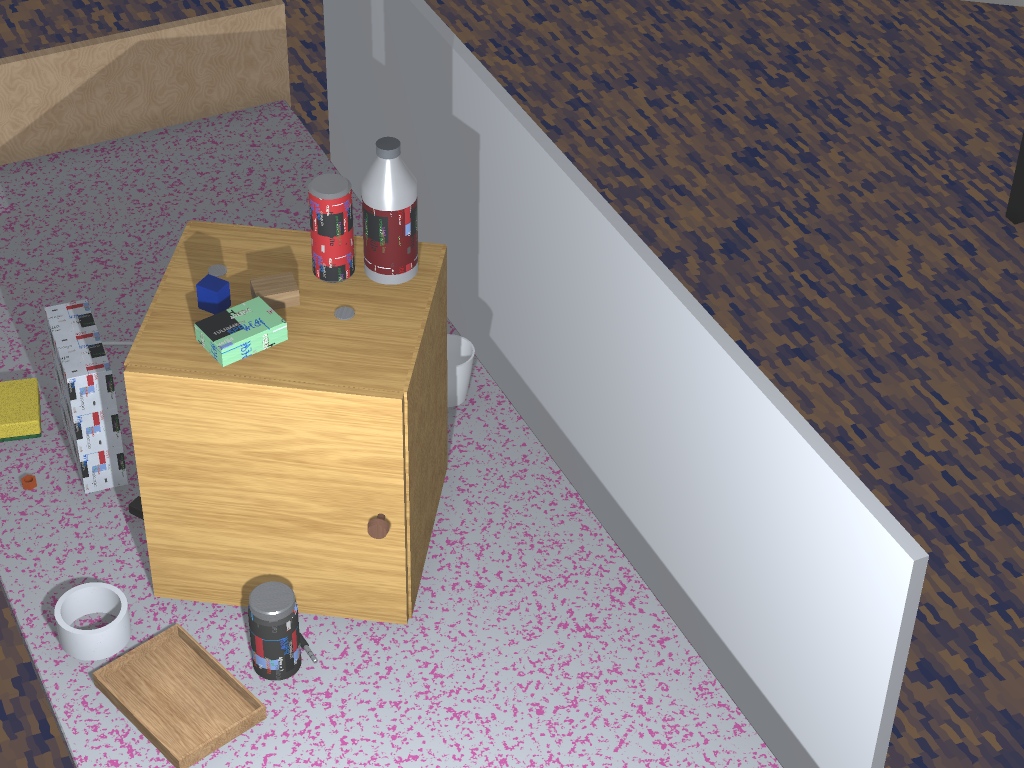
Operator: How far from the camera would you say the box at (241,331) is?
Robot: 2.37 m
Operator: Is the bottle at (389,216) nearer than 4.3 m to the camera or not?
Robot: yes
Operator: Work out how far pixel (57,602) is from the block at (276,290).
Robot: 0.49 m
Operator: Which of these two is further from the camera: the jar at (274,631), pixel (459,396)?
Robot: pixel (459,396)
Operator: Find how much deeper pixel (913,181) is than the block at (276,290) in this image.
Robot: 2.18 m
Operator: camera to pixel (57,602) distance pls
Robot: 2.53 m
